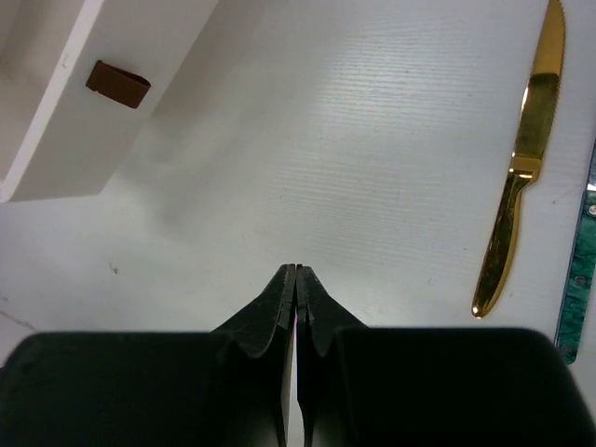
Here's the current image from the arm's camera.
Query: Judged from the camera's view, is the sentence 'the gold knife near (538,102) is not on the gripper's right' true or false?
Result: false
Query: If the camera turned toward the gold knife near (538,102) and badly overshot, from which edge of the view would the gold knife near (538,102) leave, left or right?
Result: left
